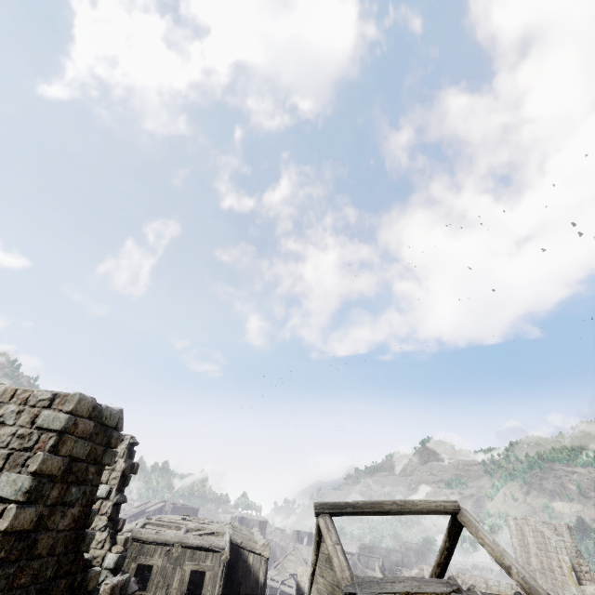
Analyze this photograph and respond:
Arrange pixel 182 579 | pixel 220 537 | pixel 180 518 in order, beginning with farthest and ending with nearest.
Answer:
pixel 180 518, pixel 220 537, pixel 182 579

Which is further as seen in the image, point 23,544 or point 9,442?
point 9,442

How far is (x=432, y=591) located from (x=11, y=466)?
965cm

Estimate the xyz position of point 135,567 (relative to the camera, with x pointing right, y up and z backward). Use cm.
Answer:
(-717, -1194, -1316)

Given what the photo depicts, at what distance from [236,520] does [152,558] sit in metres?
60.2

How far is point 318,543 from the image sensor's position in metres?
10.4

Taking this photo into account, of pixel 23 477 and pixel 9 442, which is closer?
pixel 23 477

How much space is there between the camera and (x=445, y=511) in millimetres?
10273

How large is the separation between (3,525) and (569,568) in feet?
127

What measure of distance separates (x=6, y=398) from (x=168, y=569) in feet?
39.5

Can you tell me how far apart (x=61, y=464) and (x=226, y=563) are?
1194cm

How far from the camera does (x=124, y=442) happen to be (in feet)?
36.6

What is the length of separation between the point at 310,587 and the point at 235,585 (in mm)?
6312

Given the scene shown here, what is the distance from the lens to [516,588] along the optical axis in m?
31.6

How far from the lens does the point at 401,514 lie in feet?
33.7

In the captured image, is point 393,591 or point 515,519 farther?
point 515,519

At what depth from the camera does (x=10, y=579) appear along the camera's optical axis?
5332 mm

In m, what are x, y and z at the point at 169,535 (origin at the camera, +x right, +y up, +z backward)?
(-6.04, -11.22, -14.05)

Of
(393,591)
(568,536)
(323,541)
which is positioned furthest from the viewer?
(568,536)

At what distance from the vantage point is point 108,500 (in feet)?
33.2

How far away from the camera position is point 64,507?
20.8 ft

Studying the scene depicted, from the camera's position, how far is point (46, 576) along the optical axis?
602 centimetres

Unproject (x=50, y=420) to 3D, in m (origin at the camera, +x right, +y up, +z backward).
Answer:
(-5.15, -2.57, -6.20)
